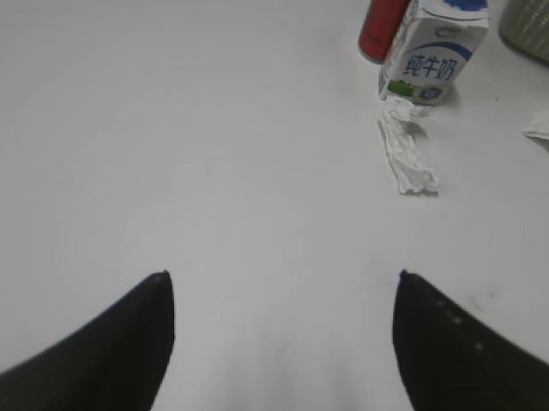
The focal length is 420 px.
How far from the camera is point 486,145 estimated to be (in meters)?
0.42

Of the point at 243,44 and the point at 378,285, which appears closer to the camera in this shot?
the point at 378,285

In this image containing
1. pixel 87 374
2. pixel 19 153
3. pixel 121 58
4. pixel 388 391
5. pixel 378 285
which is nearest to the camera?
pixel 87 374

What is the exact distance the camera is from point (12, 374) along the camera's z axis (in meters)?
0.07

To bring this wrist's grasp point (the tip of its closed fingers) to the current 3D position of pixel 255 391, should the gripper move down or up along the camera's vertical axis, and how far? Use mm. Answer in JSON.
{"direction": "down", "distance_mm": 108}

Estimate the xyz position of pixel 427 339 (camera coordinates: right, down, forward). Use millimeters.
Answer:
(35, 34, 97)

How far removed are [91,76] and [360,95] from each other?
27.4 centimetres

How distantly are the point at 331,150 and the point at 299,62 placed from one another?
118 millimetres

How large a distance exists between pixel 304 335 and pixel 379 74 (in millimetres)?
284

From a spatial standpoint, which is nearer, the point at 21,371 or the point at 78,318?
the point at 21,371

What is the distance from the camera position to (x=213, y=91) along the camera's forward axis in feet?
1.41

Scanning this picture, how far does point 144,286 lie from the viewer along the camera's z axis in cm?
10.7

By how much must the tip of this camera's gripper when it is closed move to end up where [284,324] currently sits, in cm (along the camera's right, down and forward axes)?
(0.5, 6.9, 19.9)

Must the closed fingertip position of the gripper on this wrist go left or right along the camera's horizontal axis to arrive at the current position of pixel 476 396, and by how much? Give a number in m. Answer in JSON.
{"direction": "right", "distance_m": 0.033}

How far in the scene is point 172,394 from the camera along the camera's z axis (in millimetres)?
290

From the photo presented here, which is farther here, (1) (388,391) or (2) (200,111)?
(2) (200,111)

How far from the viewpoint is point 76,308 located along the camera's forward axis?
1.026 feet

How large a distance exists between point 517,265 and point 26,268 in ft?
1.31

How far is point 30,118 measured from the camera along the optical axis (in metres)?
0.39

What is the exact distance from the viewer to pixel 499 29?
0.51 meters

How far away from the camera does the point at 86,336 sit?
85 millimetres

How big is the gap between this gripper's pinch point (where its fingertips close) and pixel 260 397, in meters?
0.21

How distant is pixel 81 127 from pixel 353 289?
285 mm

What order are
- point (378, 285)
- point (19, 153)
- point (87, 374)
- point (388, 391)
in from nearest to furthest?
point (87, 374) < point (388, 391) < point (378, 285) < point (19, 153)

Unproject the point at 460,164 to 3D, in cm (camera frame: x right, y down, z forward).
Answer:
(17.9, -2.6, 40.9)

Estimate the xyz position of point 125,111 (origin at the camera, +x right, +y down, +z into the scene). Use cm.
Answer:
(-14.3, -7.7, 40.7)

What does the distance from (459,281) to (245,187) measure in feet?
0.64
